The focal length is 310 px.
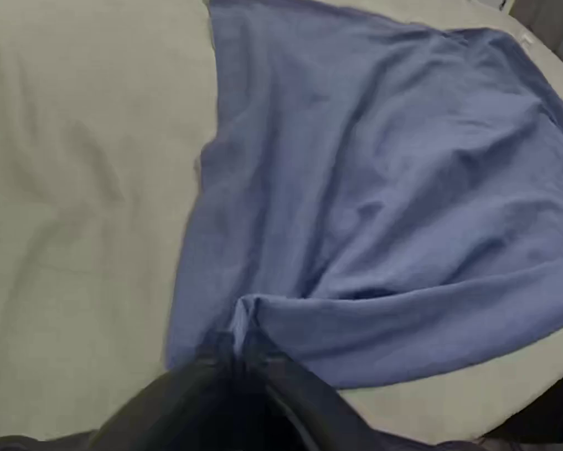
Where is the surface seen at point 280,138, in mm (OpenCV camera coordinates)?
(0, -56, 200)

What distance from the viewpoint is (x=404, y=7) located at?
1.528 feet

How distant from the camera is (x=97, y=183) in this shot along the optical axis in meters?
0.156

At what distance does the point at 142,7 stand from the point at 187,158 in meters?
0.260

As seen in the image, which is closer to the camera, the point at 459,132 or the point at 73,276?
the point at 73,276

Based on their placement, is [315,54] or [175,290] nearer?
[175,290]

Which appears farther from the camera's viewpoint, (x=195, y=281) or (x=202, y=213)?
(x=202, y=213)

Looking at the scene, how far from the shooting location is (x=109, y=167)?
0.164 m

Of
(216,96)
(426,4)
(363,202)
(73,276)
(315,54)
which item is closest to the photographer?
(73,276)

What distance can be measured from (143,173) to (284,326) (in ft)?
0.378

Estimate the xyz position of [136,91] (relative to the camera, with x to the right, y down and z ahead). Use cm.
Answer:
(-10.6, -10.0, 20.1)

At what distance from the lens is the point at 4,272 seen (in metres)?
0.118

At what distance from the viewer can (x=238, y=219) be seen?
0.514 ft

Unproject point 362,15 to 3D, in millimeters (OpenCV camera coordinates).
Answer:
(117, -274, 351)

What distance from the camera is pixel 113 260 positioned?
0.462 ft

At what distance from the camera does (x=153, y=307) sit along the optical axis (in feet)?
0.444

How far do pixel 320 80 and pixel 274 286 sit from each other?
18.6 cm

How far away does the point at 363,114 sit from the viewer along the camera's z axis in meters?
0.233

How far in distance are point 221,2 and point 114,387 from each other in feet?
1.244

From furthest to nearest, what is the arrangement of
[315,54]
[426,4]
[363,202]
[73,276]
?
[426,4] → [315,54] → [363,202] → [73,276]

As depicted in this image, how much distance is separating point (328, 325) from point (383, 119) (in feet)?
0.549

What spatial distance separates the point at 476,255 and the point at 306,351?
0.126m

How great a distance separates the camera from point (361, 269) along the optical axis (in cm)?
15.3
